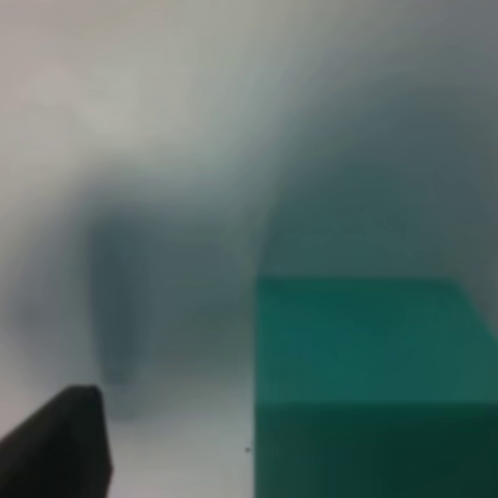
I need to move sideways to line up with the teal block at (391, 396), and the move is 0.5 in right.
